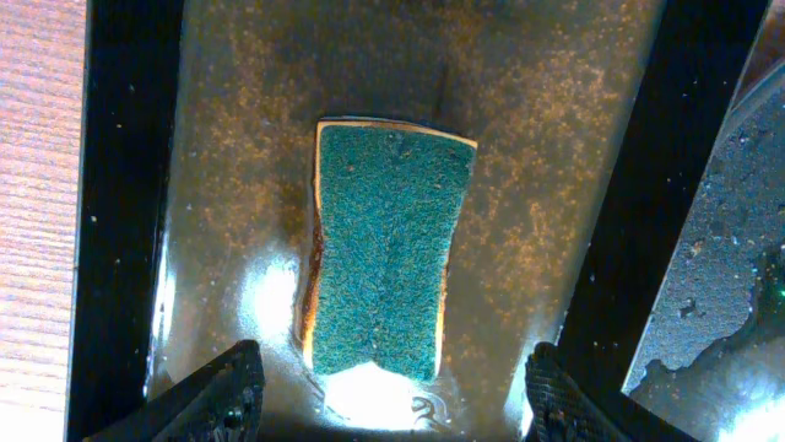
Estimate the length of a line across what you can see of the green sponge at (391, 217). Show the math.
Real size: about 8.3 cm
Edges: (381, 366), (398, 129)
Size in the image = sqrt((398 - 381)^2 + (366 - 129)^2) = 238 px
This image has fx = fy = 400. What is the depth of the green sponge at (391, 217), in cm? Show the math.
Distance = focal length * real size / size in the image = 400 * 8.3 / 238 = 13.9 cm
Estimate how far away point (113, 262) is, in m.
0.13
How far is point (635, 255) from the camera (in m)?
0.15
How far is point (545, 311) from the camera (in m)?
0.18
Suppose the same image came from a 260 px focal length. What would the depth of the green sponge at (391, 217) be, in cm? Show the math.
Distance = focal length * real size / size in the image = 260 * 8.3 / 238 = 9.1 cm
